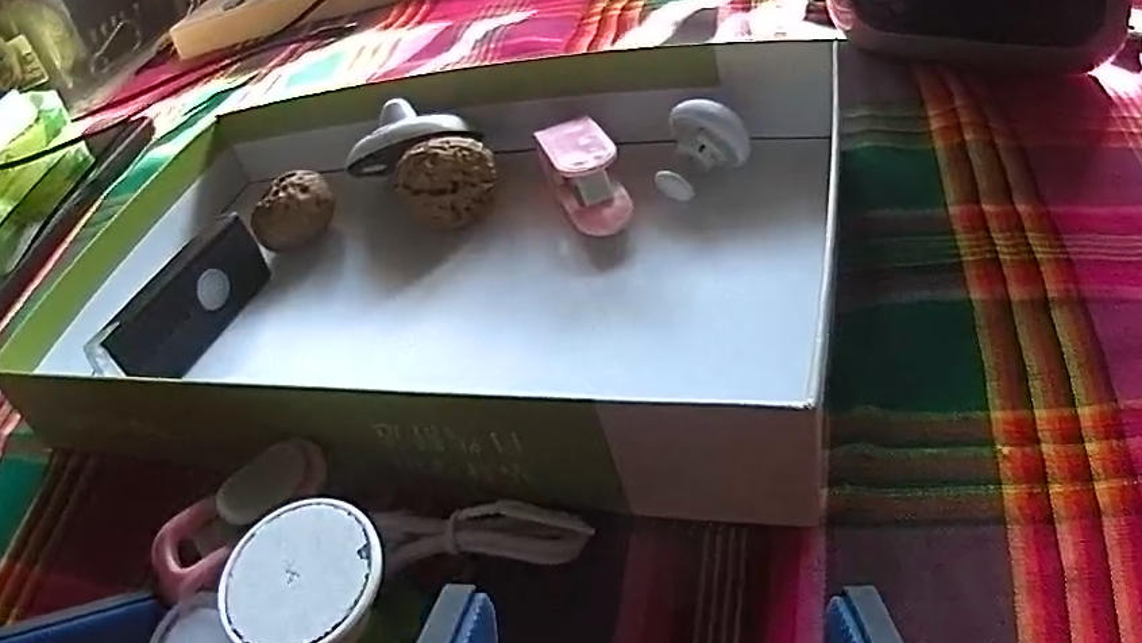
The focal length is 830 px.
Going by the image alone, is the box located at (645, 372) on the right or the left of the walnut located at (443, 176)?
1. left 2. right
=> 2.
With respect to the image's vertical axis, is the box located at (645, 372) displaced down or up from the walnut?
1. down 2. up
=> 1.
Quick one: the walnut wider than 70 mm?
1. No 2. Yes
=> 1.
